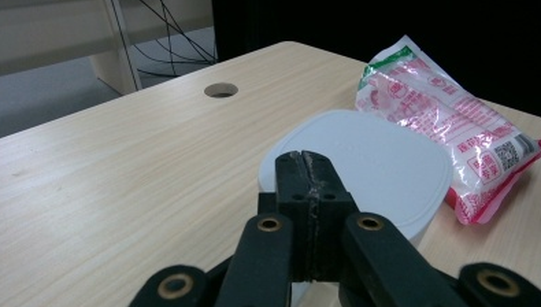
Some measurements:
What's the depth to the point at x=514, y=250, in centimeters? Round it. 23 cm from the camera.
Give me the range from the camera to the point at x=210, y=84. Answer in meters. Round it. It's 0.46 m away.
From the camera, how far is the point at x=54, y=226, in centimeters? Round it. Somewhere near 24 cm.
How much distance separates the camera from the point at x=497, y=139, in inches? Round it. It's about 10 in away.
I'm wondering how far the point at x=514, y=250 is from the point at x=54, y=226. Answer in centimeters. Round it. 37 cm
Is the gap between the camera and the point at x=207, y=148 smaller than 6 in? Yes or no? no
